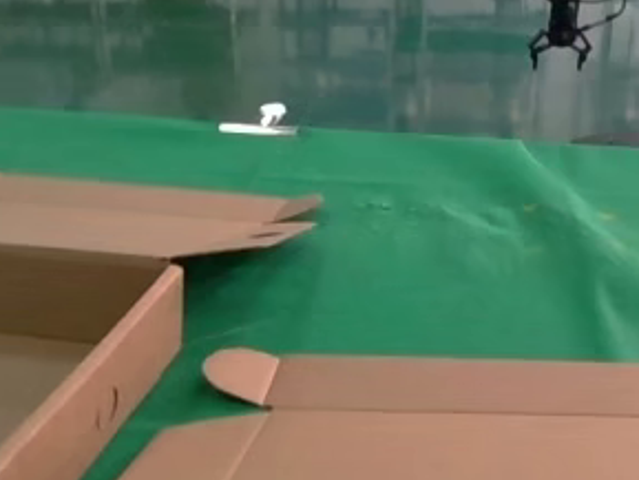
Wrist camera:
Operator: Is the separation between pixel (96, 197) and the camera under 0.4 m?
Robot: No.
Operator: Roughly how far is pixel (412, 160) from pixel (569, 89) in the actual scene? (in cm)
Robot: Approximately 224.0 cm.
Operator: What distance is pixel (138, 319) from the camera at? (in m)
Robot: Approximately 0.420 m.
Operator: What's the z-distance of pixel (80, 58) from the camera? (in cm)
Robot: Approximately 320.8 cm.
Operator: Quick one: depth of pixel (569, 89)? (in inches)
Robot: Approximately 110.4 in.
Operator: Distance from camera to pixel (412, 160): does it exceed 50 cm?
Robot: Yes.
